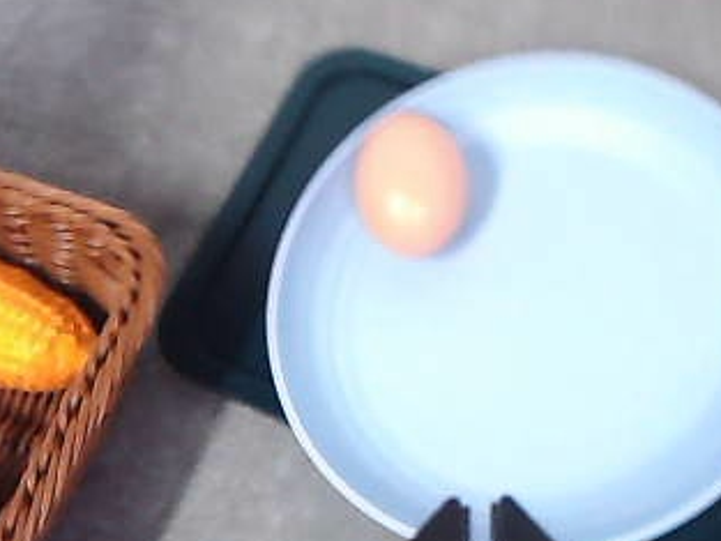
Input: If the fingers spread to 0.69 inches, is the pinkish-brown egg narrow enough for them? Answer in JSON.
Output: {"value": false}
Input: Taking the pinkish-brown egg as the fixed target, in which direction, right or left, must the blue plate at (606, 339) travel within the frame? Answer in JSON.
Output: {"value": "left"}
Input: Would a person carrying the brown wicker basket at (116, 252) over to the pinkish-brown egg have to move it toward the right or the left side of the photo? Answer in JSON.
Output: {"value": "right"}
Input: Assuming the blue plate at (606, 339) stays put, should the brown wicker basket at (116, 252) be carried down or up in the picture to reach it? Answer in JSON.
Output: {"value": "down"}
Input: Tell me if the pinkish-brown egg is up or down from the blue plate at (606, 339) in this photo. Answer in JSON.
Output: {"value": "up"}
